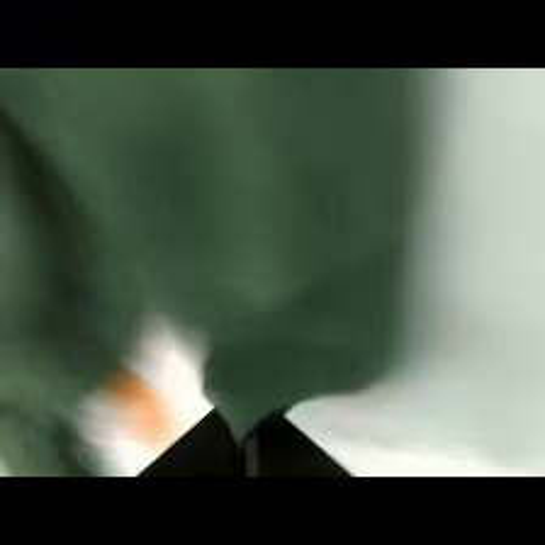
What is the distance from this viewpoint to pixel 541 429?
0.435 feet

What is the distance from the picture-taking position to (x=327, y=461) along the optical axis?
5.45 inches

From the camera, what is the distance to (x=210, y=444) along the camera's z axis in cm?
14.8

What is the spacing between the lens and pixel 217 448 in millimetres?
145
